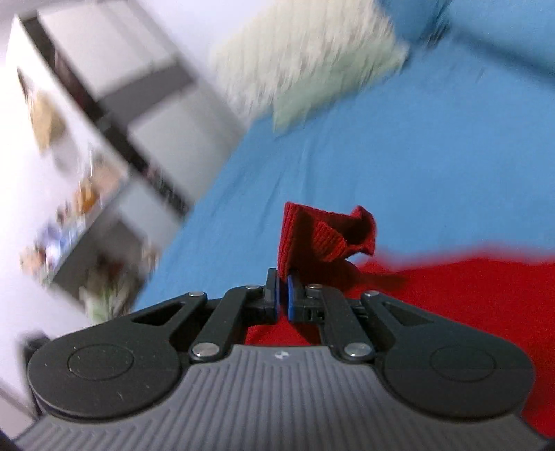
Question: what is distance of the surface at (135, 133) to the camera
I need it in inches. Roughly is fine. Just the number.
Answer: 46

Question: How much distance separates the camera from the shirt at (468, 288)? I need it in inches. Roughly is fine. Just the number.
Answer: 8

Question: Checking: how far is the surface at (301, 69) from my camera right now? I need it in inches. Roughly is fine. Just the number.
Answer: 47

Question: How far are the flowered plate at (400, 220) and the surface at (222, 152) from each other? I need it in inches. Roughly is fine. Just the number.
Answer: Not in view

